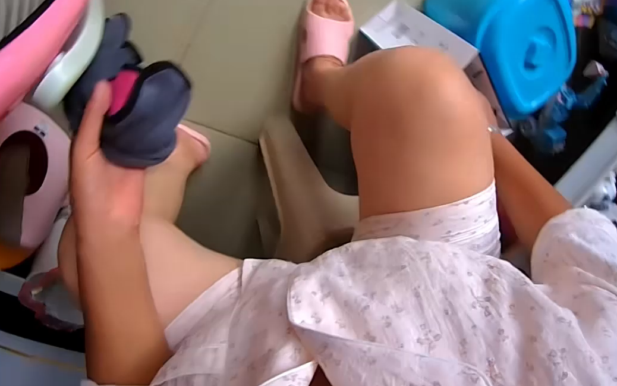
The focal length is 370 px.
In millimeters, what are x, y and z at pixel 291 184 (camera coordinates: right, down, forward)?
(-28, -13, 620)

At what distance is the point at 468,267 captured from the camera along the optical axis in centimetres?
21.8

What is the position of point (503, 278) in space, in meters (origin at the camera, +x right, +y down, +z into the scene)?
(0.117, 0.056, 0.198)

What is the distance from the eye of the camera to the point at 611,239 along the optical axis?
241mm

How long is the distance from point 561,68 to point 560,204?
1.307ft

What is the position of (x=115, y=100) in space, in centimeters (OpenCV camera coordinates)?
(-16.2, -7.1, 26.7)

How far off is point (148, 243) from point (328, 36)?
0.487m

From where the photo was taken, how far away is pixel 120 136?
10.68 inches

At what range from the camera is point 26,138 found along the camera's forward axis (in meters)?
0.521

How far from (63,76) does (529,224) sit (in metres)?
0.467

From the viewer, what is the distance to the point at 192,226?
955mm

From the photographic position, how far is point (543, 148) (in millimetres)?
943

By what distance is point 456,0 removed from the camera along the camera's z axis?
1.857 feet

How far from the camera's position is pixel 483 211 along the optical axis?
319mm

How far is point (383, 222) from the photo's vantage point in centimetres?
35.9
